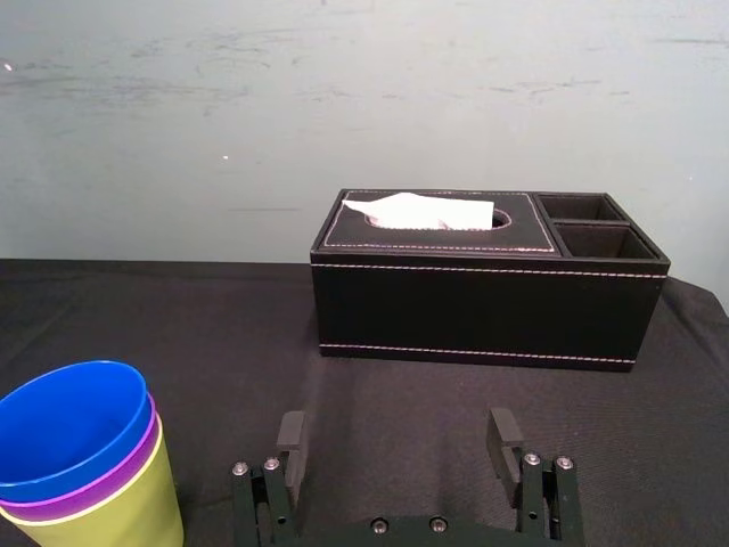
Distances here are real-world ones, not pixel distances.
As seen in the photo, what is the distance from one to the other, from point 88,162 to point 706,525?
88.7 centimetres

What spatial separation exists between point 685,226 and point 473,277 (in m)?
0.570

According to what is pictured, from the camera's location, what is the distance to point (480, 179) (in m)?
0.683

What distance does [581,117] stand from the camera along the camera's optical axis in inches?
24.36

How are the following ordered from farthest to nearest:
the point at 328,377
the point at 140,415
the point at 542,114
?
the point at 542,114
the point at 328,377
the point at 140,415

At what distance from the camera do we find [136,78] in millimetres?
663

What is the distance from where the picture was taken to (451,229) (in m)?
0.337

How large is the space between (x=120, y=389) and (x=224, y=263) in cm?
30.6

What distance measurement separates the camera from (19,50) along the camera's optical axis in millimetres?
662

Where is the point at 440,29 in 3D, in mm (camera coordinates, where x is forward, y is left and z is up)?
(583, -93, 330)

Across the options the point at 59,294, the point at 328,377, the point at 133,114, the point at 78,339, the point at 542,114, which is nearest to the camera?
the point at 328,377

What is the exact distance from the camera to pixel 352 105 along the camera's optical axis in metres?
0.648

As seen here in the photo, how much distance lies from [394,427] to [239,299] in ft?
0.710

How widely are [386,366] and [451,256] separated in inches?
4.16

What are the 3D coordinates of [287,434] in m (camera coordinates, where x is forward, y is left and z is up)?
(0.163, 0.030, -0.056)

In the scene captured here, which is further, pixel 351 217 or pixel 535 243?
pixel 351 217

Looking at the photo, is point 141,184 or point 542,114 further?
point 141,184

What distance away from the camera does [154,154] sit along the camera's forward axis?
2.374 feet

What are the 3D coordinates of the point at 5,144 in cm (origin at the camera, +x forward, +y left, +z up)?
(74.3, 60.8, 22.8)

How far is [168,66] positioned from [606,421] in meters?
0.704

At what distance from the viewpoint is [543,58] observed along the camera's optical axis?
1.923 ft

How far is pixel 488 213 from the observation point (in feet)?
1.100

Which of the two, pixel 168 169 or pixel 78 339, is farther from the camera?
pixel 168 169
